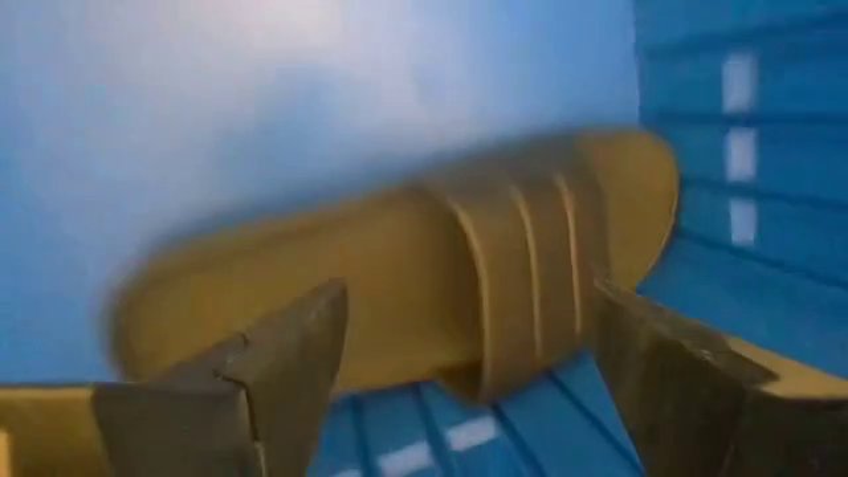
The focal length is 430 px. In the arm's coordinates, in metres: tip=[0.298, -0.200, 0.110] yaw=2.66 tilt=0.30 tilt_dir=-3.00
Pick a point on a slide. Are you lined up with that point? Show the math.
Slide: at (437, 286)
Where the gripper would land: (407, 252)
Error right in the picture ≈ 0.012 m
Error up in the picture ≈ -0.015 m
Picture right, in the arm's axes = (cos(yaw), sin(yaw)) = (cos(2.66), sin(2.66)) = (-0.886, 0.463)
Picture up, in the arm's axes = (-sin(yaw), cos(yaw)) = (-0.463, -0.886)
Move = error right × picture right + error up × picture up = 0.012 × (-0.886, 0.463) + (-0.015) × (-0.463, -0.886) = (-0.004, 0.019) m
New position = tip + move = (0.298, -0.200) + (-0.004, 0.019) = (0.294, -0.181) m
Distance to move = √((-0.004)² + 0.019²) = 0.019 m
Lined up (within 0.02 m)? 0.019 < 0.02, so yes
